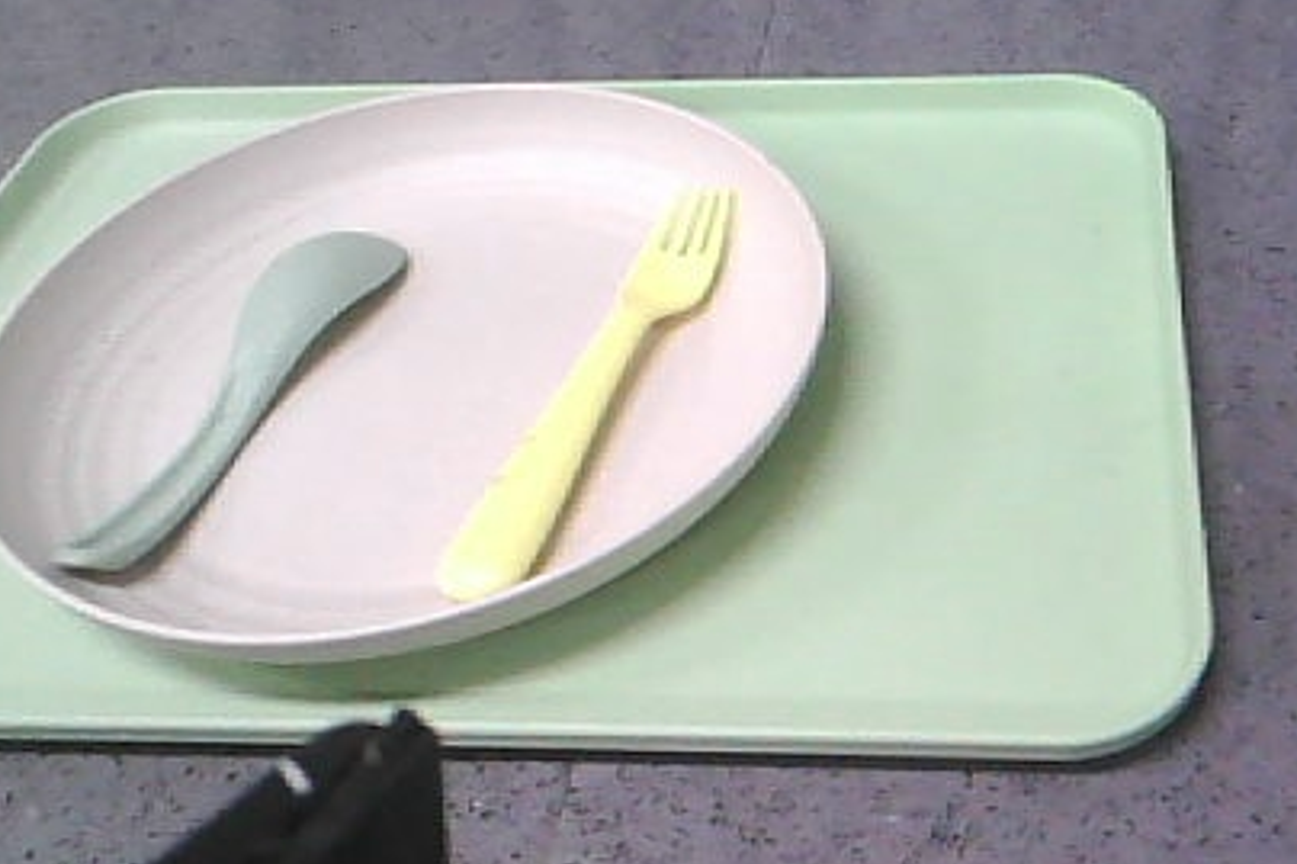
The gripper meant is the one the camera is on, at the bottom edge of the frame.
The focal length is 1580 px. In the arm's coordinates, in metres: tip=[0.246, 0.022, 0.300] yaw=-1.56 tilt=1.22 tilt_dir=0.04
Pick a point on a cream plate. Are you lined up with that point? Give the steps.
Cream plate: pixel (521, 194)
Spot straight below the gripper: below the image
Offset right in the image: about -0.137 m
Offset up in the image: about 0.352 m
Image right, in the arm's axes = (cos(yaw), sin(yaw)) = (cos(-1.56), sin(-1.56)) = (0.011, -1.000)
Image up, in the arm's axes = (-sin(yaw), cos(yaw)) = (1.000, 0.011)
Move = offset right * image right + offset up * image up = -0.137 * (0.011, -1.000) + 0.352 * (1.000, 0.011) = (0.350, 0.141) m
Goal = tip + move = (0.246, 0.022) + (0.350, 0.141) = (0.596, 0.163) m
Distance to move = sqrt(0.350^2 + 0.141^2) = 0.377 m
Lined up (within 0.02 m)? 0.377 >= 0.02, so no
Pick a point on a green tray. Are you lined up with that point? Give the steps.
Green tray: pixel (955, 563)
Spot straight below the gripper: below the image
Offset right in the image: about -0.007 m
Offset up in the image: about 0.196 m
Image right, in the arm's axes = (cos(yaw), sin(yaw)) = (cos(-1.56), sin(-1.56)) = (0.011, -1.000)
Image up, in the arm's axes = (-sin(yaw), cos(yaw)) = (1.000, 0.011)
Move = offset right * image right + offset up * image up = -0.007 * (0.011, -1.000) + 0.196 * (1.000, 0.011) = (0.196, 0.009) m
Goal = tip + move = (0.246, 0.022) + (0.196, 0.009) = (0.442, 0.031) m
Distance to move = sqrt(0.196^2 + 0.009^2) = 0.196 m
Lined up (within 0.02 m)? 0.196 >= 0.02, so no
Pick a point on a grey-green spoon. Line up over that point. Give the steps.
Grey-green spoon: pixel (313, 284)
Spot straight below the gripper: below the image
Offset right in the image: about -0.186 m
Offset up in the image: about 0.298 m
Image right, in the arm's axes = (cos(yaw), sin(yaw)) = (cos(-1.56), sin(-1.56)) = (0.011, -1.000)
Image up, in the arm's axes = (-sin(yaw), cos(yaw)) = (1.000, 0.011)
Move = offset right * image right + offset up * image up = -0.186 * (0.011, -1.000) + 0.298 * (1.000, 0.011) = (0.296, 0.189) m
Goal = tip + move = (0.246, 0.022) + (0.296, 0.189) = (0.542, 0.211) m
Distance to move = sqrt(0.296^2 + 0.189^2) = 0.351 m
Lined up already (within 0.02 m)? 0.351 >= 0.02, so no
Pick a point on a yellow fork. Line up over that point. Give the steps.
Yellow fork: pixel (672, 281)
Spot straight below the gripper: below the image
Offset right in the image: about -0.085 m
Offset up in the image: about 0.304 m
Image right, in the arm's axes = (cos(yaw), sin(yaw)) = (cos(-1.56), sin(-1.56)) = (0.011, -1.000)
Image up, in the arm's axes = (-sin(yaw), cos(yaw)) = (1.000, 0.011)
Move = offset right * image right + offset up * image up = -0.085 * (0.011, -1.000) + 0.304 * (1.000, 0.011) = (0.303, 0.088) m
Goal = tip + move = (0.246, 0.022) + (0.303, 0.088) = (0.549, 0.110) m
Distance to move = sqrt(0.303^2 + 0.088^2) = 0.316 m
Lined up already (within 0.02 m)? 0.316 >= 0.02, so no
